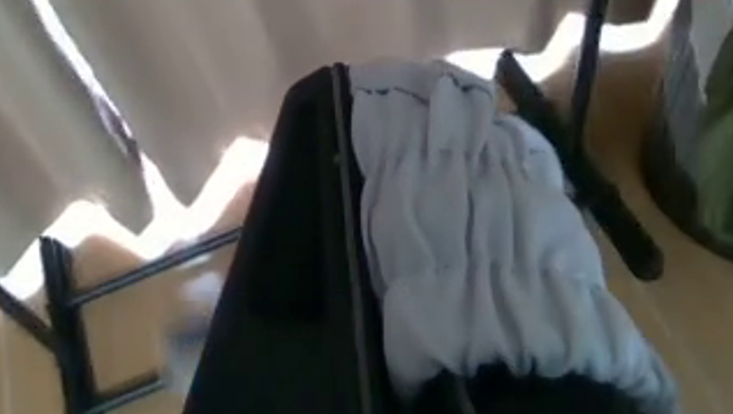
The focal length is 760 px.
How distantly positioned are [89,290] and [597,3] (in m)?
0.782

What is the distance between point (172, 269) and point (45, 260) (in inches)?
7.62

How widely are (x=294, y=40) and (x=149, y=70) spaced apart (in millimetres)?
193

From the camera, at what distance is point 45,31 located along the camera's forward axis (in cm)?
80.2

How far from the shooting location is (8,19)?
76.7cm

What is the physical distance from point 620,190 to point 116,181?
69.5 centimetres

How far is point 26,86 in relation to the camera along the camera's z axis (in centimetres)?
84.9

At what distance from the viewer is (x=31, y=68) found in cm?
82.5

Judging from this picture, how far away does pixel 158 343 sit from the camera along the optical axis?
3.432 ft

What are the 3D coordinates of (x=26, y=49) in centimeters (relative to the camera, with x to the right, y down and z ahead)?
(-37.6, -17.5, 80.5)

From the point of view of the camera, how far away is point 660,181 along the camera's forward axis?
1.040m

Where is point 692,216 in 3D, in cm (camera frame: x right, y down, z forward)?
(40.7, 0.8, 98.8)

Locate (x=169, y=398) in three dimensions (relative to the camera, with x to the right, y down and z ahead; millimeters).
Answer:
(-255, 246, 1000)

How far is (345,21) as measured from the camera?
39.56 inches

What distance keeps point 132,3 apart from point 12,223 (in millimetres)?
417

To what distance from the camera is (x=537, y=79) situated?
1.194 metres

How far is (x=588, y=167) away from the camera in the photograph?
3.522ft

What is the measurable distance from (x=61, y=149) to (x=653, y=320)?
30.74 inches
